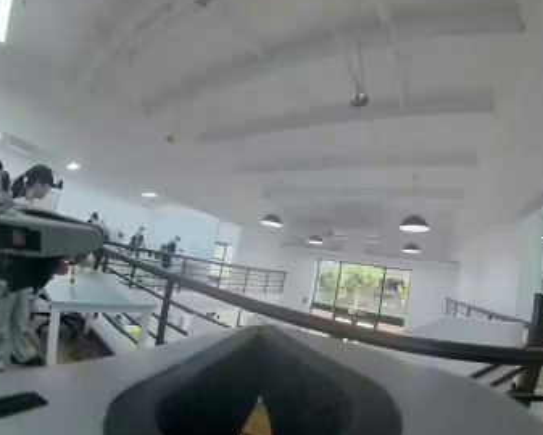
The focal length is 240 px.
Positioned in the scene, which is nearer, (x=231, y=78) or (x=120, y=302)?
(x=120, y=302)

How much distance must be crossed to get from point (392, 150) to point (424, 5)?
3201mm

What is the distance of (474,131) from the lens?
336.8 cm

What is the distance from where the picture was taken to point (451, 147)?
401.3 centimetres

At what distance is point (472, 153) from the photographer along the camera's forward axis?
4.00 metres

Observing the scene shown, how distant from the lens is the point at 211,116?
15.767ft

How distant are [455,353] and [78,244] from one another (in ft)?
4.65

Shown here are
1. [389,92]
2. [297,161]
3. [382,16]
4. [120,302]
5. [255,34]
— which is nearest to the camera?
[120,302]

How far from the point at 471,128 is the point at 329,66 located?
266.3 centimetres

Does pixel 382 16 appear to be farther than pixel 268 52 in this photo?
No

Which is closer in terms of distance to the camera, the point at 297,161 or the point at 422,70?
the point at 422,70

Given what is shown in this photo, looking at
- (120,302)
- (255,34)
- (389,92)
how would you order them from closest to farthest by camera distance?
(120,302), (255,34), (389,92)

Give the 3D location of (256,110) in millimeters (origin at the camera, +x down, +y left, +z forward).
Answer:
(-2032, 265, 4346)

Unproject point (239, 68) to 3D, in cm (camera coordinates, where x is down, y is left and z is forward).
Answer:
(-216.9, 45.6, 316.0)

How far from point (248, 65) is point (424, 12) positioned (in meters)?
2.30

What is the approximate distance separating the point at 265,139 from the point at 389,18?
364.5 cm

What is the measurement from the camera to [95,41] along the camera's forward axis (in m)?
2.49

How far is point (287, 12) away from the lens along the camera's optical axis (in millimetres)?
2208

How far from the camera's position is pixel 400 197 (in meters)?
6.01

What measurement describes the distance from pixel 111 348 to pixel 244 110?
4.31 m

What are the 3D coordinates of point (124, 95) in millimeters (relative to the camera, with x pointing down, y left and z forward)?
(-2511, 3028, 4199)

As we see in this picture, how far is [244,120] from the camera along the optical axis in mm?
4778

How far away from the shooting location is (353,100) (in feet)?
7.58
